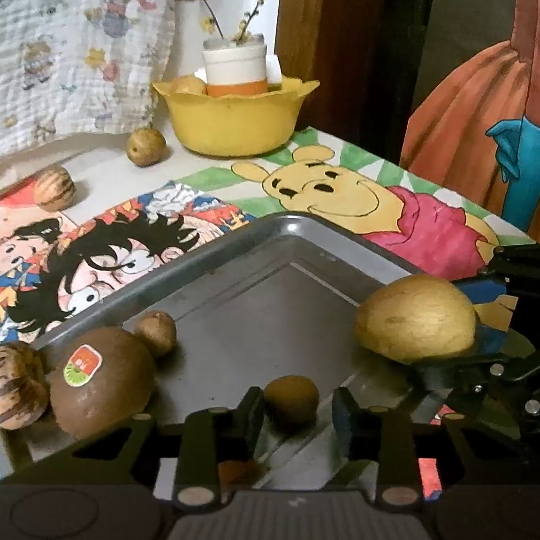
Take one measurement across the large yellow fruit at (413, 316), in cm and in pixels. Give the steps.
Real size: about 4.7 cm
Edges: (406, 276), (421, 358)
Size in pixels = sqrt((421 - 406)^2 + (358 - 276)^2) = 83 px
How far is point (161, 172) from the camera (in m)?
0.391
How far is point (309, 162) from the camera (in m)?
0.437
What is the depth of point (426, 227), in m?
0.359
